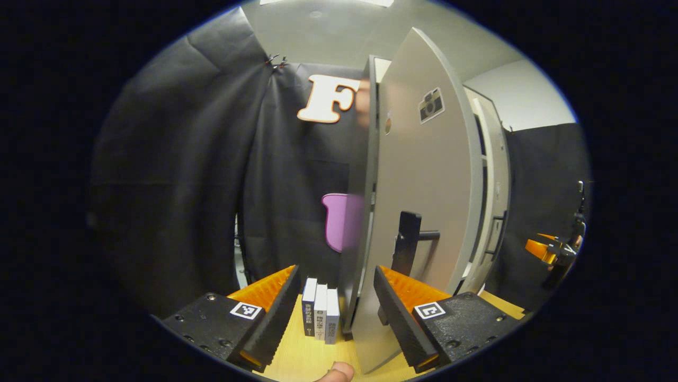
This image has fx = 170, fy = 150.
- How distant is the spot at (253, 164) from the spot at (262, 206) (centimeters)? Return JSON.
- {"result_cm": 18.7}
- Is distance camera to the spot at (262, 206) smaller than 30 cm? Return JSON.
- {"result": false}
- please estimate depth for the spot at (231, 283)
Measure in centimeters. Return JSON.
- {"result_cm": 44.9}
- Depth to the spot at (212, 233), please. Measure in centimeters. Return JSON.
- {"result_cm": 38.6}
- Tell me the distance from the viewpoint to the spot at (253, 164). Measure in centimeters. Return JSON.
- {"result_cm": 59.1}
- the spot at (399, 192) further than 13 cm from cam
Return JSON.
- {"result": true}
